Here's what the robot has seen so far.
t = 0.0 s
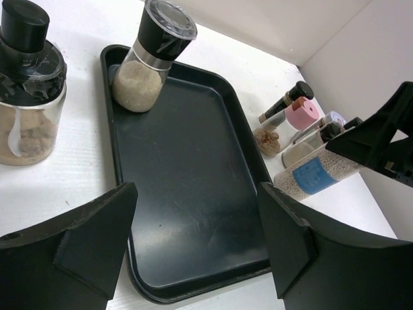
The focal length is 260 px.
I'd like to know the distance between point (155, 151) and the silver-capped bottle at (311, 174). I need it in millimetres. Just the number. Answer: 221
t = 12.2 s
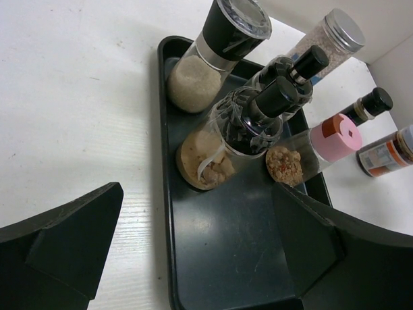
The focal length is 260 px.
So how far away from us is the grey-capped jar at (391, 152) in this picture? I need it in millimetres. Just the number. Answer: 438
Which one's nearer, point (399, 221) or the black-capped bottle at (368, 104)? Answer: black-capped bottle at (368, 104)
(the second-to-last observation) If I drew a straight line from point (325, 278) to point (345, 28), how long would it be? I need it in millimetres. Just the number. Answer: 902
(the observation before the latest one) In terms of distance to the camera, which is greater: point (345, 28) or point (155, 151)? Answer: point (345, 28)
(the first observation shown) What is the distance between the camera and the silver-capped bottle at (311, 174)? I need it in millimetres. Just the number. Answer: 371
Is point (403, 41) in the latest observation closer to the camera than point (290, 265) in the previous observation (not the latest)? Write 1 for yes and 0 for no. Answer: 0
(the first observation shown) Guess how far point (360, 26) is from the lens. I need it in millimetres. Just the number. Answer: 744
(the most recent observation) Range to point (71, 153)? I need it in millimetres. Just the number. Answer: 241
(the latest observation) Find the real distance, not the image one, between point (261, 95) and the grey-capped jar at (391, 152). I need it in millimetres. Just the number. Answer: 355
